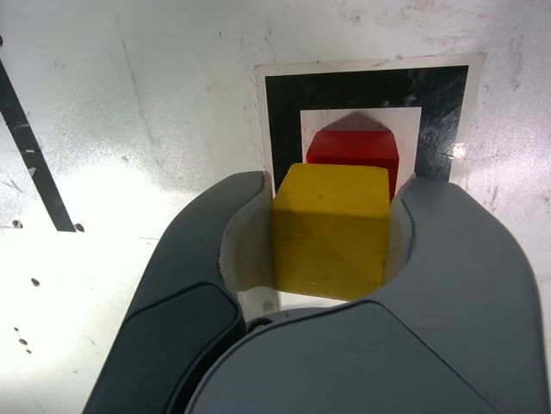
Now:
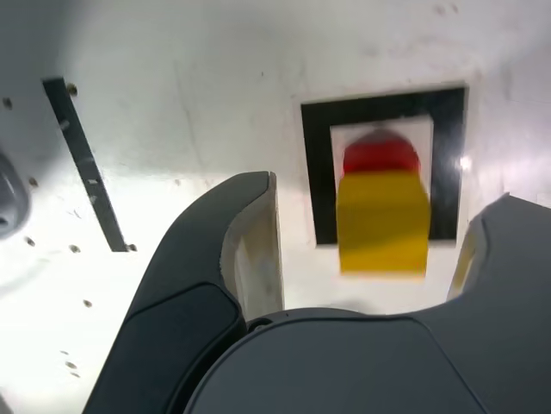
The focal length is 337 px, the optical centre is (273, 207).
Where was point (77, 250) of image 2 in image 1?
[19, 225]
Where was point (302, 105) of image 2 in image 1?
[267, 78]
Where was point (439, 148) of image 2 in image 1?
[426, 141]
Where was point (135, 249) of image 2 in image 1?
[82, 230]
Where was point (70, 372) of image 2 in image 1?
[25, 349]
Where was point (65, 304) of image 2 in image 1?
[12, 281]
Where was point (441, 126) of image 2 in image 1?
[430, 113]
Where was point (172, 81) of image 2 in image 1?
[114, 37]
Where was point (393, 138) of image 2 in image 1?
[372, 127]
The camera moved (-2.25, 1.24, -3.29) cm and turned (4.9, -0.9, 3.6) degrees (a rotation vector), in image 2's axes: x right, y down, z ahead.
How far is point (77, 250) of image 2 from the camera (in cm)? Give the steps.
Match in image 1: (19, 225)
Lens distortion: small
Without the rotation = (19, 225) rotated by (-4.9, 0.9, -3.6) degrees = (27, 270)
Parallax in x = 27 - 77 = -50 px
Pixels from centre = 27 - 273 = -246 px
Depth = (focal length * move right - pixels from centre * move ahead) / parallax = (337 * (-2.25) - (-246) * (-3.29)) / (-50) = (-758.25 - 809.34) / (-50) = -1567.59 / (-50) = 31.4 cm
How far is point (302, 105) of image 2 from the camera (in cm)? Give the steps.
Match in image 1: (267, 78)
Lens distortion: small
Without the rotation = (267, 78) rotated by (-4.9, 0.9, -3.6) degrees = (265, 111)
Parallax in x = 265 - 302 = -37 px
Pixels from centre = 265 - 273 = -8 px
Depth = (focal length * move right - pixels from centre * move ahead) / parallax = (337 * (-2.25) - (-8) * (-3.29)) / (-37) = (-758.25 - 26.32) / (-37) = -784.57 / (-37) = 21.2 cm
